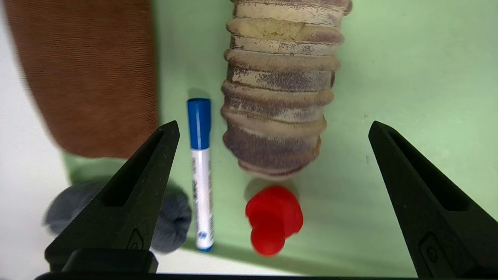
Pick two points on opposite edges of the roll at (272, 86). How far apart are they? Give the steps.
Real size ~ 6.6 cm
Edges: (223, 82), (332, 91)
Size in pixels = sqrt((332 - 223)**2 + (91 - 82)**2) = 109 px
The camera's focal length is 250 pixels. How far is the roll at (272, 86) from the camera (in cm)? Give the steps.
Distance = focal length * real size / size in pixels = 250 * 6.6 / 109 = 15.1 cm
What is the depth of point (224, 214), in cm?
23.5
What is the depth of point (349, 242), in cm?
21.6
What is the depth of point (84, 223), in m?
0.072
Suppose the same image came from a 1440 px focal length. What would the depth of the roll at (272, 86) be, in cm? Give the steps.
Distance = focal length * real size / size in pixels = 1440 * 6.6 / 109 = 87.2 cm
